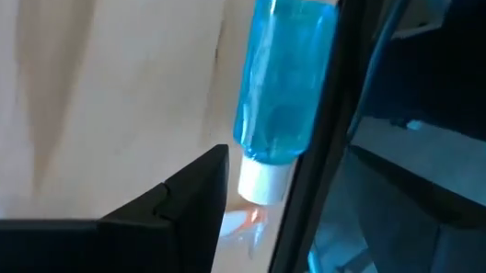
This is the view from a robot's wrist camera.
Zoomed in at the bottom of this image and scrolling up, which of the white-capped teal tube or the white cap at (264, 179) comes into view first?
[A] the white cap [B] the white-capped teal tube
A
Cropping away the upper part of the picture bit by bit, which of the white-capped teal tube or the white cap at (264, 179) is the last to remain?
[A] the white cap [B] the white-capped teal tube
A
